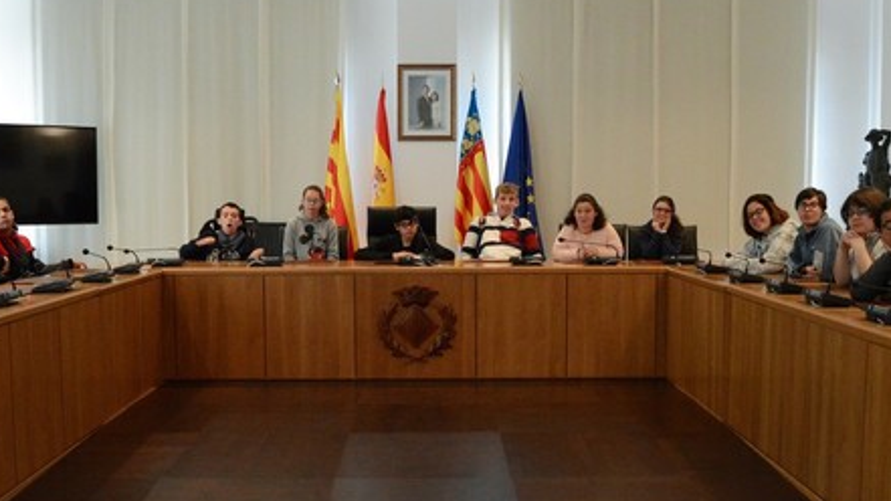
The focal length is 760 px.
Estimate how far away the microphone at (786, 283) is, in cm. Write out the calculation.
Opposite edges: (766, 287), (804, 287)
Actual span across the view: about 17.0 cm
Span in pixels = 804 - 766 = 38 px
Depth = focal length * actual span / span in pixels = 760 * 17.0 / 38 = 340.0 cm
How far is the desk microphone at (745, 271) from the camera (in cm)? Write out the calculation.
Opposite edges: (728, 277), (764, 277)
Actual span across the view: about 18.2 cm
Span in pixels = 764 - 728 = 36 px
Depth = focal length * actual span / span in pixels = 760 * 18.2 / 36 = 384.2 cm
